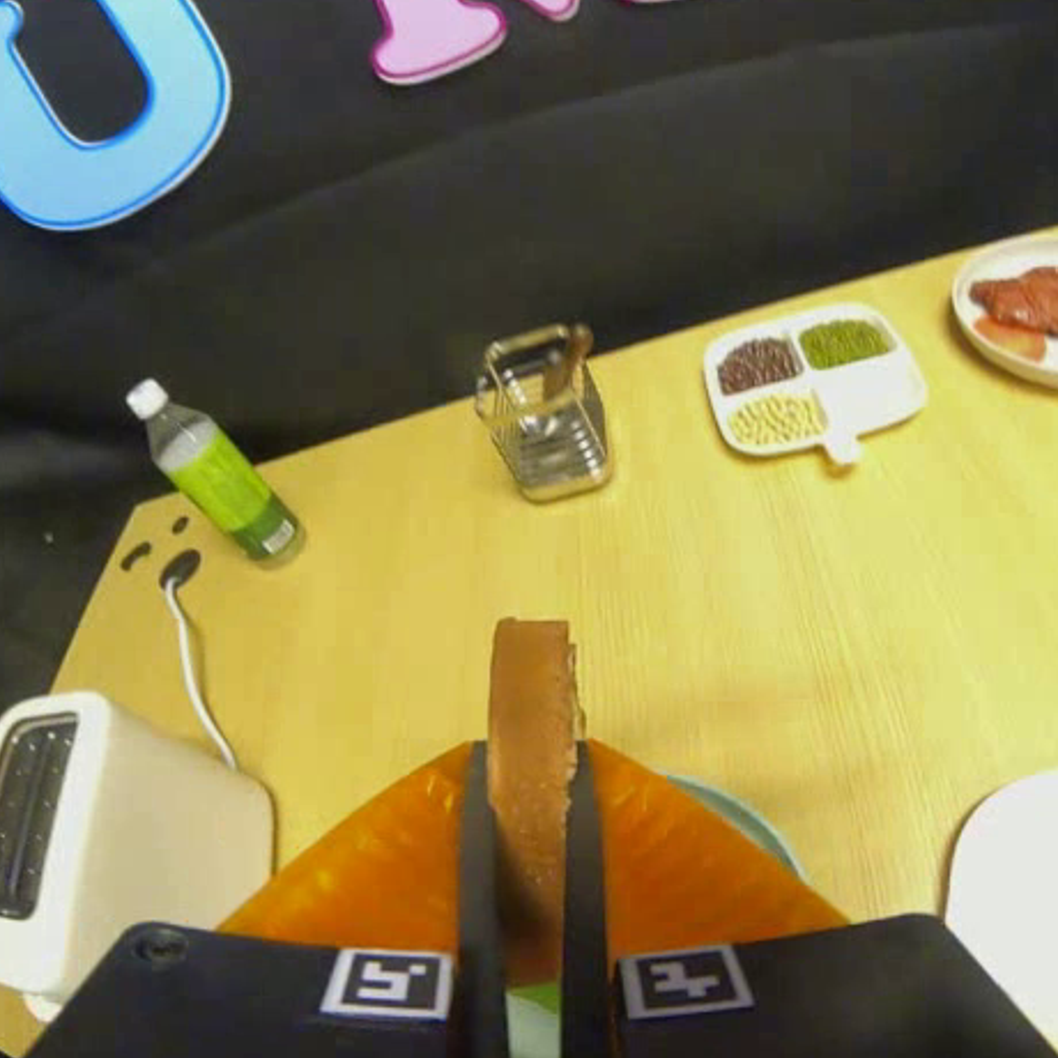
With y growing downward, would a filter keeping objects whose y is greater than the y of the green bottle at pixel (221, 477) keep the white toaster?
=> yes
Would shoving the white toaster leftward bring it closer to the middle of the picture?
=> no
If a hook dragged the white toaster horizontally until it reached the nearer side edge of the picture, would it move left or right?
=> left
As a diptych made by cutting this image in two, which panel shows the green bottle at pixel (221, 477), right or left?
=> left
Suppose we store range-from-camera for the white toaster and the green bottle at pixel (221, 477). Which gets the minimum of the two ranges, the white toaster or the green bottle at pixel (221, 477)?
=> the white toaster
